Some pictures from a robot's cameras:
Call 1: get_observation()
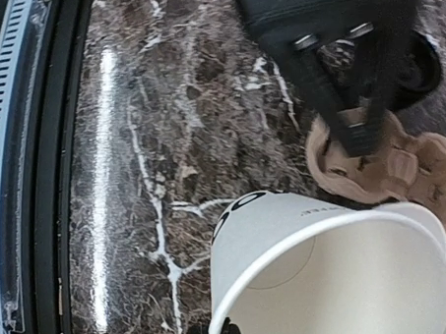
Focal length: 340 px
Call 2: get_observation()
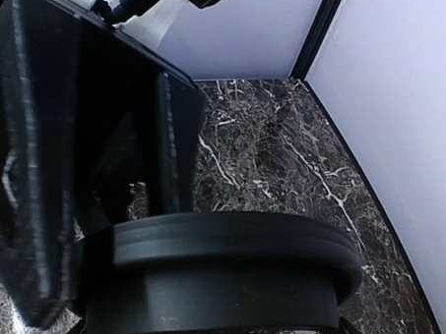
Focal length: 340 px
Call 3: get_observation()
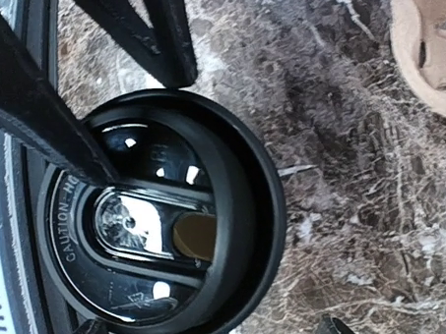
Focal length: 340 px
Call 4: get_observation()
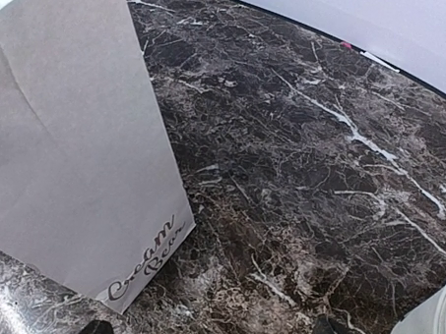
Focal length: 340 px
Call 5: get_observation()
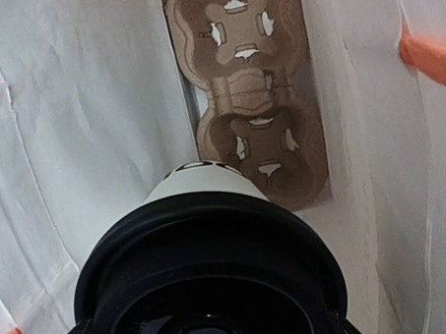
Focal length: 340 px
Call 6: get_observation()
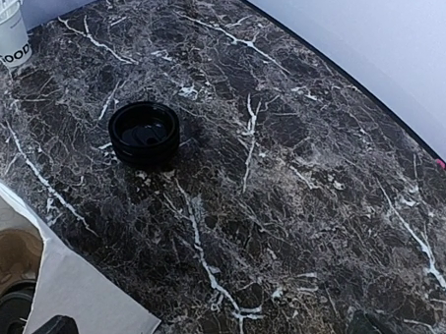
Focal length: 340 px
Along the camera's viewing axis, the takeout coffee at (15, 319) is 19.9 centimetres out.
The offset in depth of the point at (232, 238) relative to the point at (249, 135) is -8.1 centimetres.
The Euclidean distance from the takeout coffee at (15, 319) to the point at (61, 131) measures 32.9 centimetres.
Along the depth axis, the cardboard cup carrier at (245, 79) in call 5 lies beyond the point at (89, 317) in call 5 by 18.5 centimetres.
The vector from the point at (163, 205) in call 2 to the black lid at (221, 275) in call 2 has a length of 2.9 centimetres.
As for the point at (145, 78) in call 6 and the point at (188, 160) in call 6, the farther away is the point at (145, 78) in call 6.
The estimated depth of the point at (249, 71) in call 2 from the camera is 84.6 centimetres.
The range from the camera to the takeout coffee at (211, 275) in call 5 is 7.4 centimetres.
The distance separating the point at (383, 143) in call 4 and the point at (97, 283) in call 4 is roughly 32.4 centimetres.
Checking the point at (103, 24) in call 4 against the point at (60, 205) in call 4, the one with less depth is the point at (103, 24) in call 4.
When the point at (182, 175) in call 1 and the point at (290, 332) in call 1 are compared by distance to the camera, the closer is the point at (290, 332) in call 1.
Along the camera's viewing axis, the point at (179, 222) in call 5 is 8.5 centimetres out.
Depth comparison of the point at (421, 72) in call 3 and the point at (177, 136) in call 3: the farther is the point at (421, 72) in call 3.
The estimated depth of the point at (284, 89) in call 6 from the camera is 51.9 centimetres.
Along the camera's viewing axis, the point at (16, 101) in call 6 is 50.2 centimetres out.
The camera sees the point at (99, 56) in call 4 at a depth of 13.0 centimetres.
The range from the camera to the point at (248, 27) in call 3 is 22.0 centimetres.
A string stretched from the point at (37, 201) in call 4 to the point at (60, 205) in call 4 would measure 1.6 centimetres.
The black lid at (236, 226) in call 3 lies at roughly 8.3 centimetres from the camera.
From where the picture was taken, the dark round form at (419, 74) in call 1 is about 32.6 centimetres away.
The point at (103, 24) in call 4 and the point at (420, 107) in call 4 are 39.9 centimetres apart.
